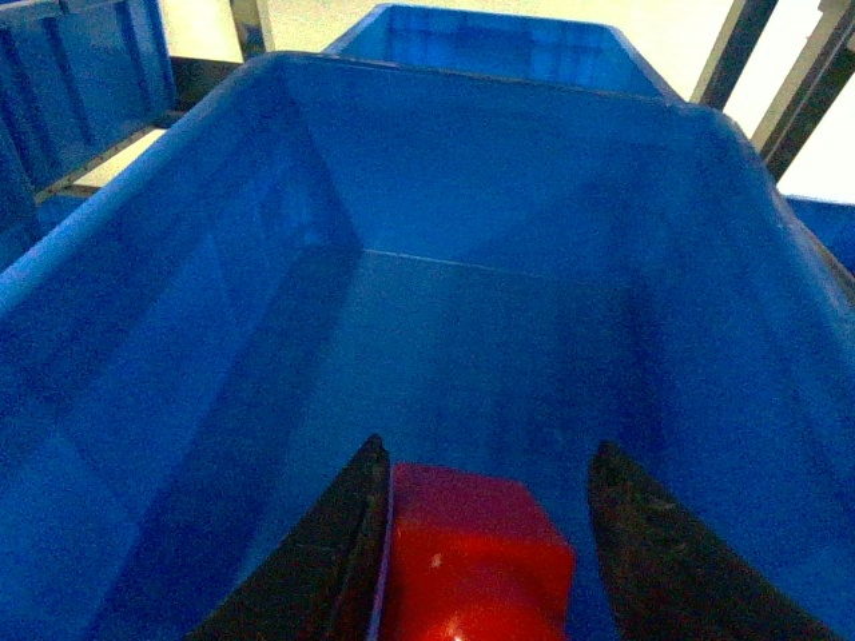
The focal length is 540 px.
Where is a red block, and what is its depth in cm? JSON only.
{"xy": [476, 553], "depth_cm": 8.2}
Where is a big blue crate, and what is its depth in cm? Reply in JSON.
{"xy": [202, 267], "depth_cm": 29.7}
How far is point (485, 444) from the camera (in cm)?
35.1
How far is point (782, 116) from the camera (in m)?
0.70
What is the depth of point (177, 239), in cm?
26.9
